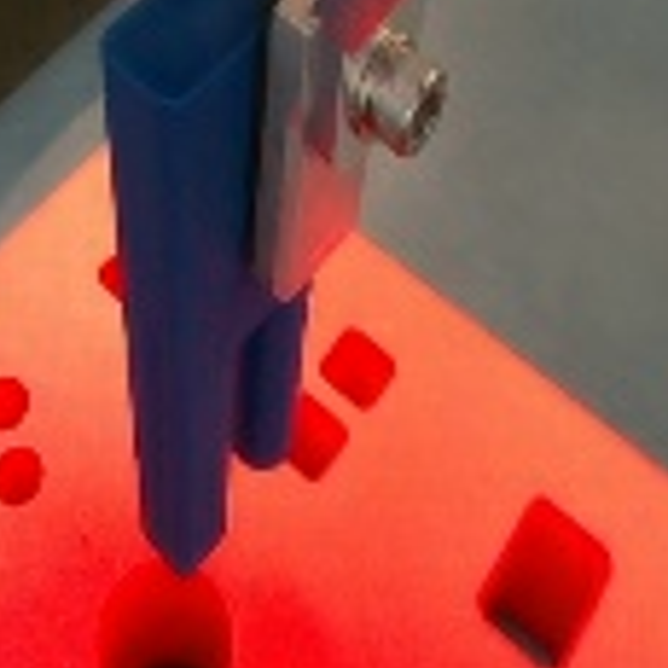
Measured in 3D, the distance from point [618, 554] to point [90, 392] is 0.151 meters.
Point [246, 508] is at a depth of 0.250 meters.
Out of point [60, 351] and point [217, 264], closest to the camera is point [217, 264].
